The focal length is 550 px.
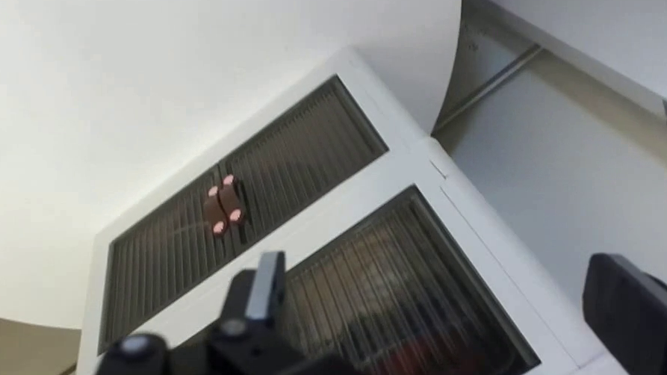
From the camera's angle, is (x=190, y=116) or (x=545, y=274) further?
(x=190, y=116)

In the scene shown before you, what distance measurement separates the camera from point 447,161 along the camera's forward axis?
1.604 feet

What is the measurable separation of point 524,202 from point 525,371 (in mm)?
486

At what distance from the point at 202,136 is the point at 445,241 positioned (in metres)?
0.422

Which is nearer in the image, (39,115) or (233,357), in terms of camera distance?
(233,357)

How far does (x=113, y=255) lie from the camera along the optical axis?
0.724 meters

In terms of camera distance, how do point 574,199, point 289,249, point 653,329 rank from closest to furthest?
point 653,329 < point 289,249 < point 574,199

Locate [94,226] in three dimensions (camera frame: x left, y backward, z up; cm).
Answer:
(33.9, -77.4, -5.6)

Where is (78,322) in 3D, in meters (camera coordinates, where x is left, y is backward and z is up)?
(0.407, -0.862, -0.215)

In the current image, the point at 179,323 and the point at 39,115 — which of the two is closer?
the point at 179,323

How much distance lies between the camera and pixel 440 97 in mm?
792

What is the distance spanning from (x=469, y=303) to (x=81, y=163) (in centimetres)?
55.5

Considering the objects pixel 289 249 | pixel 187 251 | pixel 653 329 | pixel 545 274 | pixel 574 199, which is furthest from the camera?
pixel 574 199

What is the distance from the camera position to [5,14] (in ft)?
1.970

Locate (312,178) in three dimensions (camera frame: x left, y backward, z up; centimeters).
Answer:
(2.2, -57.8, 0.9)

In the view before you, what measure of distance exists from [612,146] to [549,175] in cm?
9.0

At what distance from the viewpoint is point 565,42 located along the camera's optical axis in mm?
765

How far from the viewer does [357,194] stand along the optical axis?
51.6 centimetres

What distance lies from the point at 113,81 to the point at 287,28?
221 mm

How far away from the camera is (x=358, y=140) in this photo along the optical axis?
0.573 meters

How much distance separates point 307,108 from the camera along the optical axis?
2.209ft

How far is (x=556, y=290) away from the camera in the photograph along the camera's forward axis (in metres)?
0.352

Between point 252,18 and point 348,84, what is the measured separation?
0.143 m
